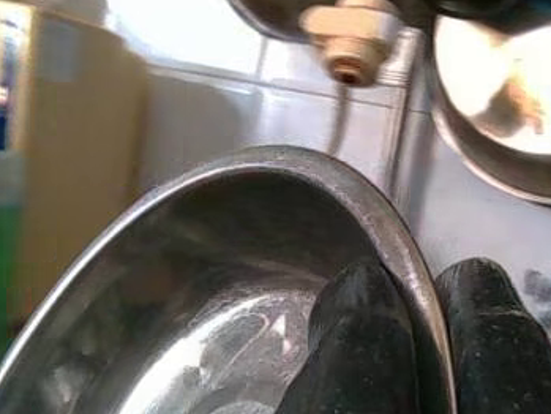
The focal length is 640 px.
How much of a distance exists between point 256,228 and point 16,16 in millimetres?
463

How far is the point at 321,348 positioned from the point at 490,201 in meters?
0.52

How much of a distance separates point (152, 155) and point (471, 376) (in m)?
0.67

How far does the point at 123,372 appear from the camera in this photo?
0.19 meters

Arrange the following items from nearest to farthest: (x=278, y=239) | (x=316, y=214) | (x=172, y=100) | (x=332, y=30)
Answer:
(x=316, y=214)
(x=278, y=239)
(x=332, y=30)
(x=172, y=100)

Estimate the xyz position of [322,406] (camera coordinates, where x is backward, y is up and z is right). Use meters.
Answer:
(-0.062, -0.020, 0.005)

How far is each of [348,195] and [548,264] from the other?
1.598 ft

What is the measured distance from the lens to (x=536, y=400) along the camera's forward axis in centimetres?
6.0

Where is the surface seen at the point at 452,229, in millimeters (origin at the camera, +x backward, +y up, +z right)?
(-574, -21, 162)

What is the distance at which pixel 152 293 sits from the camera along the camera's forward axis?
0.603 ft

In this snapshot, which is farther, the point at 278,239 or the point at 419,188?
the point at 419,188

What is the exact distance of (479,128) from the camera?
19.95 inches

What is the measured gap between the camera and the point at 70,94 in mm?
586

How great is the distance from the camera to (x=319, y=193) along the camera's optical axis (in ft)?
0.40

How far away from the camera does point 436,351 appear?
7.5 cm

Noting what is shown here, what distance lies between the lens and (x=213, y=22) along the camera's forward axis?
2.257ft

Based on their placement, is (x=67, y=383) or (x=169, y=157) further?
(x=169, y=157)

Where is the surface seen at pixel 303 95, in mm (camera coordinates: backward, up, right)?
(-643, 109, 29)

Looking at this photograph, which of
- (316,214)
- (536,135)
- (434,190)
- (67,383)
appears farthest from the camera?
(434,190)

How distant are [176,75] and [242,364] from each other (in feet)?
1.88

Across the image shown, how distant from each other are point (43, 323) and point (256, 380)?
6.3 centimetres

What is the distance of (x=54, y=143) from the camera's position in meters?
0.58

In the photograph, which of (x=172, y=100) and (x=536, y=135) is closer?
(x=536, y=135)
